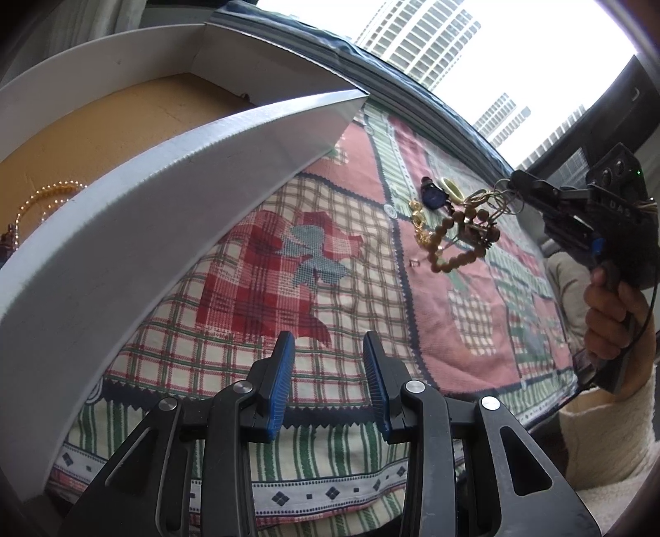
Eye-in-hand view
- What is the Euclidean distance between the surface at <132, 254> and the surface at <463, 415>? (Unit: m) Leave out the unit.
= 0.132
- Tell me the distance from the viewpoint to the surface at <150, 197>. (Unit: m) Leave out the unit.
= 0.072
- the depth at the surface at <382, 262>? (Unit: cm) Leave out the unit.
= 25.6
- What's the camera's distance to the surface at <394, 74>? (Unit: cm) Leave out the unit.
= 52.3
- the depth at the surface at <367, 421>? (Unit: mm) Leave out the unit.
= 151
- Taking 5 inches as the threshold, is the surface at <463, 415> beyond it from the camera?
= no
